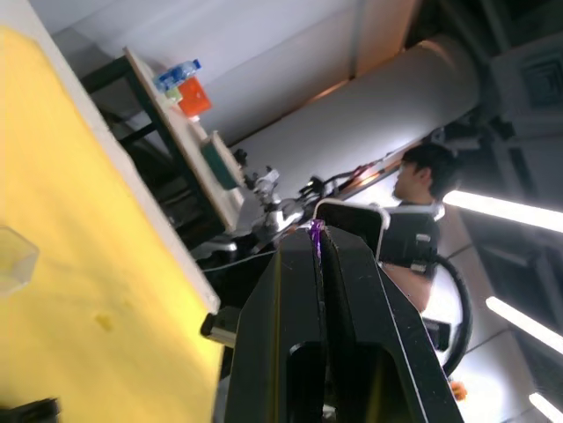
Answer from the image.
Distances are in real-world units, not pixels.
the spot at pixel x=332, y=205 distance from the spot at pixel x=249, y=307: 151 millimeters.
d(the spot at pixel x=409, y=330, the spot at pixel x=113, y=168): 567 millimeters.
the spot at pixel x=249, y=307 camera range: 66 millimeters.
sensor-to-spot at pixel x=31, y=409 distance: 168 millimeters.
